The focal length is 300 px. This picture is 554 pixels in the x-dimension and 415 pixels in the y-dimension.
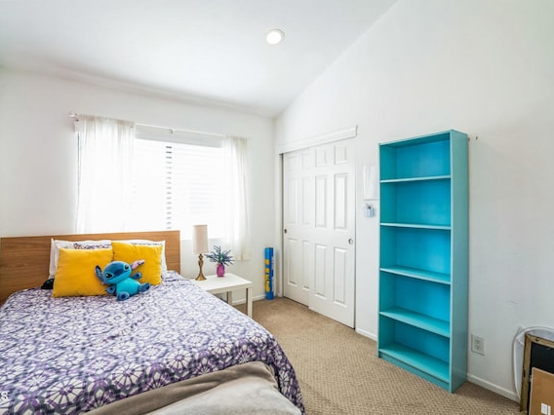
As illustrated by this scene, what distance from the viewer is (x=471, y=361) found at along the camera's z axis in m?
2.16

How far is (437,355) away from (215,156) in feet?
9.91

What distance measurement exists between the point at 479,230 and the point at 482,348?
84cm

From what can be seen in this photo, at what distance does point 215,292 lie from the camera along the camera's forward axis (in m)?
2.90

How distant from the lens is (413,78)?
98.8 inches

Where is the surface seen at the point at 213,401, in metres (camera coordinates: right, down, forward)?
(-0.26, 0.80, 1.22)

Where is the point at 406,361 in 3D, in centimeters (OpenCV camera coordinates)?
(101, 121, 231)

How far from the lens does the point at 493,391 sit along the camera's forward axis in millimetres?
2041

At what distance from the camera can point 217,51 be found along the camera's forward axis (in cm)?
275

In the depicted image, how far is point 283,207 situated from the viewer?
405 cm

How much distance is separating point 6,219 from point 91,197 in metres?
0.65

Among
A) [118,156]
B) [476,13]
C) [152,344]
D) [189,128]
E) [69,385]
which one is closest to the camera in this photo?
[69,385]

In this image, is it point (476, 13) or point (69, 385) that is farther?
point (476, 13)

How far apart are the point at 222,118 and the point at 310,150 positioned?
117 centimetres

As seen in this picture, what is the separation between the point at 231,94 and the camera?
342 centimetres

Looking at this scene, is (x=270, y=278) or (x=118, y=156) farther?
(x=270, y=278)

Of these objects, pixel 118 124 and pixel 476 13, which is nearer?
pixel 476 13

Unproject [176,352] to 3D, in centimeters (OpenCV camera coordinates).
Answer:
(-47, 68, 139)

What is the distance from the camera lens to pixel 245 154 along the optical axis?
3.75 meters

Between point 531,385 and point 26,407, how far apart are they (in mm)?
2502

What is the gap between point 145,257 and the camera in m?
2.55

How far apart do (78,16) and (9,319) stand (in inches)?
84.6

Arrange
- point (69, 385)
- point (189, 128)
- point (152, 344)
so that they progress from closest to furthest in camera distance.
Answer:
point (69, 385)
point (152, 344)
point (189, 128)
